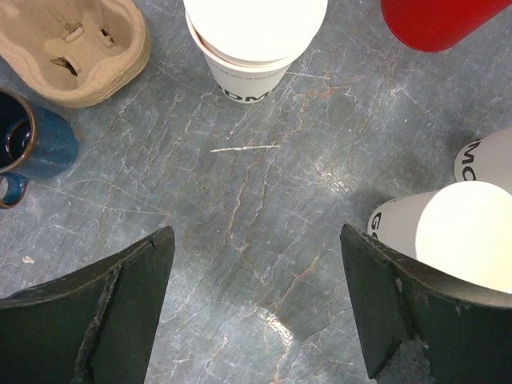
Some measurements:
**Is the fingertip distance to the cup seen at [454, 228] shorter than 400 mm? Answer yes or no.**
yes

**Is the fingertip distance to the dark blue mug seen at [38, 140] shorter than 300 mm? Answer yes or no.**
yes

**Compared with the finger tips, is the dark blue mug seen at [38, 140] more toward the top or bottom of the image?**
top

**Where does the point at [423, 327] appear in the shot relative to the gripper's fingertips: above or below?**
below

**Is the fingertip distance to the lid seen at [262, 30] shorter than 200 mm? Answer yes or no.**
yes

